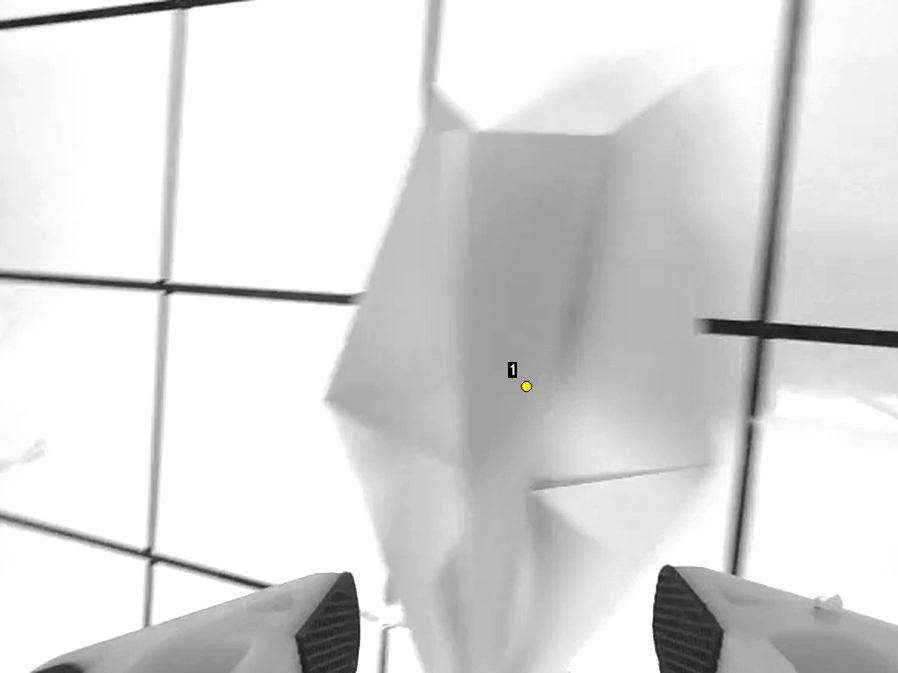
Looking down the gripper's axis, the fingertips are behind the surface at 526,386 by 2.7 inches.
